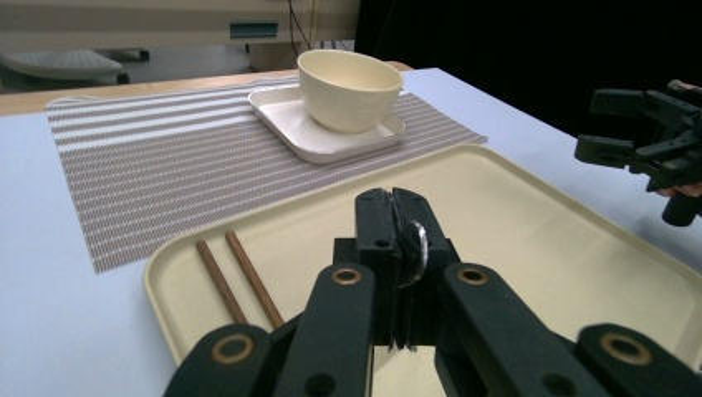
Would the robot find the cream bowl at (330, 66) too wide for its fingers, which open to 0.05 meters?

yes

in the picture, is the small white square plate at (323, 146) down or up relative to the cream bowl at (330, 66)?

down

